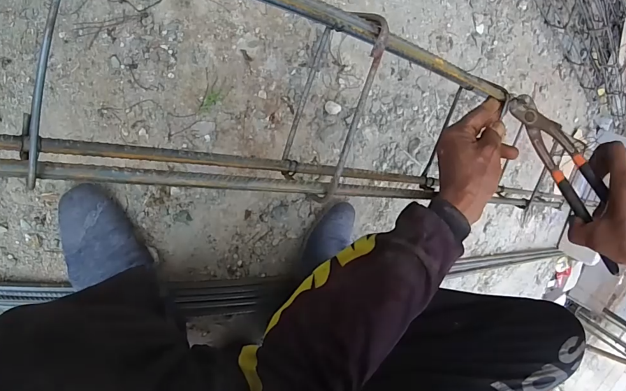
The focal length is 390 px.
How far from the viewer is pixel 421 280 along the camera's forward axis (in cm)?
33.1

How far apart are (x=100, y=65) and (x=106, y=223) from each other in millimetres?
177

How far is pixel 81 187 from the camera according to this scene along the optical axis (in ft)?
1.24

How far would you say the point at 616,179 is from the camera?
0.29m

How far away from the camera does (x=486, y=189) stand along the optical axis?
34.7 cm

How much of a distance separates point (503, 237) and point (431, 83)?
2.263 ft

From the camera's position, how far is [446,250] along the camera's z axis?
0.33m

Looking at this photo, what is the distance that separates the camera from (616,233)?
285 mm

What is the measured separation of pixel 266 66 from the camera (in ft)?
1.66

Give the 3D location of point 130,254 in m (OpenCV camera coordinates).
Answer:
(-0.219, 0.071, 0.430)

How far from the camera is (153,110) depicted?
1.427ft

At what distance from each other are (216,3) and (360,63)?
255 millimetres

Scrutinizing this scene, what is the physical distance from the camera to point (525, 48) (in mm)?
845

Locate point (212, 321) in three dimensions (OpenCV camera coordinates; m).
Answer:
(-0.165, 0.202, 0.595)

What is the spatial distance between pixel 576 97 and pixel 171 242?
133.9 centimetres

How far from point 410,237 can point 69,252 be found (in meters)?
0.38

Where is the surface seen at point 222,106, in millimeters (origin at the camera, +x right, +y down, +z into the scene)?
(-118, -113, 486)
